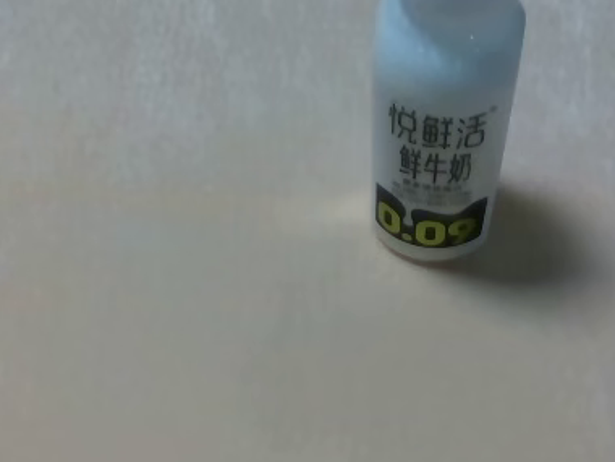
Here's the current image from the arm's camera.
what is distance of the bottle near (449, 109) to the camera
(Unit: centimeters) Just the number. 33.0
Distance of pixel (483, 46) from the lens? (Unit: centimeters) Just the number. 31.5
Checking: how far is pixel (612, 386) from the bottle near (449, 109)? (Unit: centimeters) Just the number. 12.2
